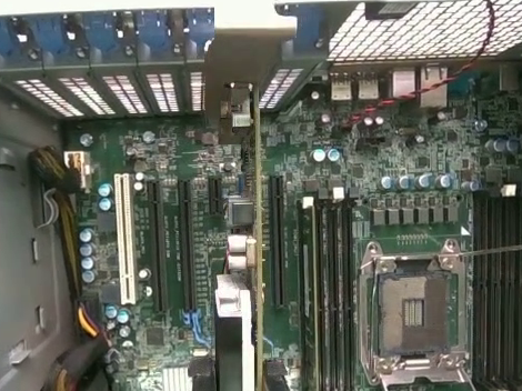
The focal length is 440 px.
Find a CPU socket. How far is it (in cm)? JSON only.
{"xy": [412, 308], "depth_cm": 30.9}
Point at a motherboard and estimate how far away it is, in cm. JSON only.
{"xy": [381, 197], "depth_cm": 30.4}
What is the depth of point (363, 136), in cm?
30.0
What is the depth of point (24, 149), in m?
0.236
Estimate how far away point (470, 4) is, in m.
0.190
